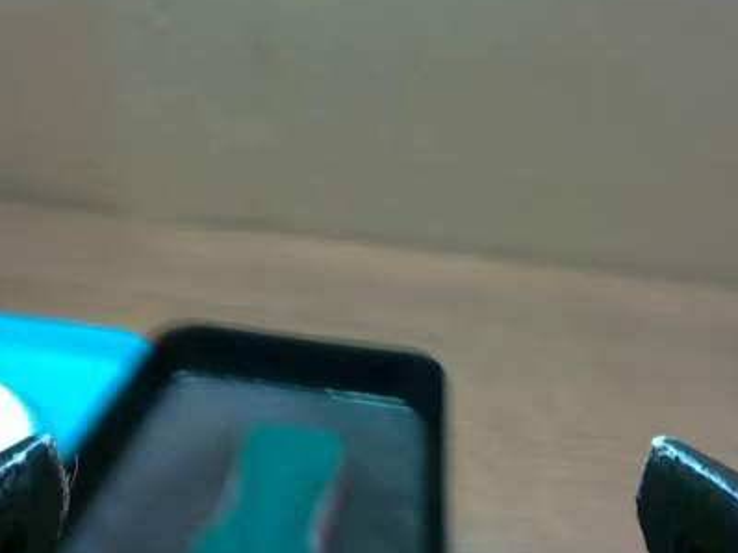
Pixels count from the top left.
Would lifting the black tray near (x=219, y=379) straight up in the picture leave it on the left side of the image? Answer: yes
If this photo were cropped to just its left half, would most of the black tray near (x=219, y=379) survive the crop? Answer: yes
